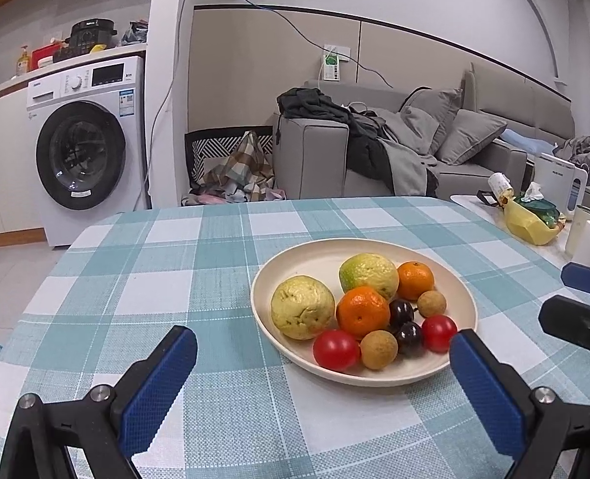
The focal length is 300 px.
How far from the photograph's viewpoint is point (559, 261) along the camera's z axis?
51.5 cm

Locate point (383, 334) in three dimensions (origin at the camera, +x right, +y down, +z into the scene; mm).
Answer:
(60, 66, 197)

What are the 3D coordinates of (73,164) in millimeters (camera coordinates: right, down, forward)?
(-1061, -350, 1131)

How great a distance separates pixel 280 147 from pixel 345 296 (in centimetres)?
133.8

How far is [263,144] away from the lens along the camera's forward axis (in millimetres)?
1704

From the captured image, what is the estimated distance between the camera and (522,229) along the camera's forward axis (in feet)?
1.955

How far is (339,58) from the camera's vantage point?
1580 millimetres

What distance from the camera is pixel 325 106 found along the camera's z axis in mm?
1137

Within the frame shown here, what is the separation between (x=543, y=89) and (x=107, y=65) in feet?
11.043

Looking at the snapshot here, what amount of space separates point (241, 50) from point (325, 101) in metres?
0.744

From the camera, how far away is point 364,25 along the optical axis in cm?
151.6

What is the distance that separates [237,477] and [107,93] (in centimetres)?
131.0

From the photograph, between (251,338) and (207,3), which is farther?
(207,3)

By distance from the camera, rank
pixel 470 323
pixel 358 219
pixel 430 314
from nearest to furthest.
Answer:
pixel 470 323
pixel 430 314
pixel 358 219

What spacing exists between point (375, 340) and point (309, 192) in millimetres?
1011

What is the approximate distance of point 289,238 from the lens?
395mm

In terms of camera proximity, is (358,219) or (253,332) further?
(358,219)

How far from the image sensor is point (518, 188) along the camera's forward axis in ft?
4.591

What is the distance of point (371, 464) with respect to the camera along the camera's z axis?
136mm

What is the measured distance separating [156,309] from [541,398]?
28.2 centimetres

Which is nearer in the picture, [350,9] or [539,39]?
[350,9]

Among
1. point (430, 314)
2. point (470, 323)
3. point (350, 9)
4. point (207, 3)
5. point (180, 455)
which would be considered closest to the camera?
point (180, 455)

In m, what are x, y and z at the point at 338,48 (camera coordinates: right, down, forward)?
(0.241, -1.153, 1.558)
